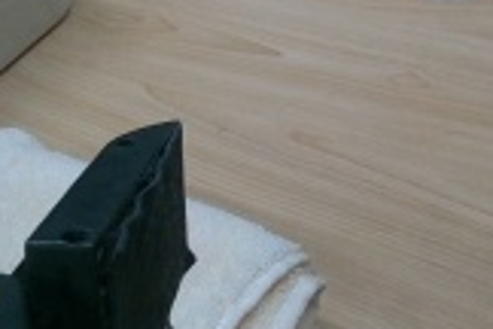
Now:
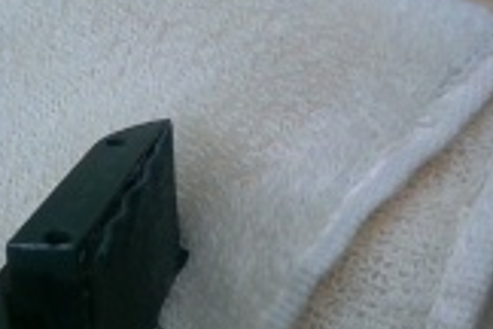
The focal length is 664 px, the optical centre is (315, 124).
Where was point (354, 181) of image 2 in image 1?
[210, 324]
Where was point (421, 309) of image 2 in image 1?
out of view
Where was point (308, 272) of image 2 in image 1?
out of view
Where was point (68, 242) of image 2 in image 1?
on the gripper
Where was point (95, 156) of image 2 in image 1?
on the gripper
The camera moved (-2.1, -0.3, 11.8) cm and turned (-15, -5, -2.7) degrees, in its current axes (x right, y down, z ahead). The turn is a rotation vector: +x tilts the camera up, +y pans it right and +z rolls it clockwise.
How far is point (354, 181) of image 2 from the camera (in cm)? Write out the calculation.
Same point in image 1: (210, 324)
Lens distortion: small
With the camera's turn undone = (210, 324) rotated by (15, 5, 2.7) degrees = (267, 140)
Parallax in x = 267 - 354 = -87 px
Pixels from centre = 267 - 315 = -48 px
Depth = (focal length * move right - pixels from centre * move ahead) / parallax = (664 * (-2.1) - (-48) * 11.8) / (-87) = (-1394.4 - (-566.4)) / (-87) = -828 / (-87) = 9.5 cm
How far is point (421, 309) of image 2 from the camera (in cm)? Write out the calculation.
Same point in image 1: out of view, so can't triangulate
Depth by eye ~ 8.7 cm
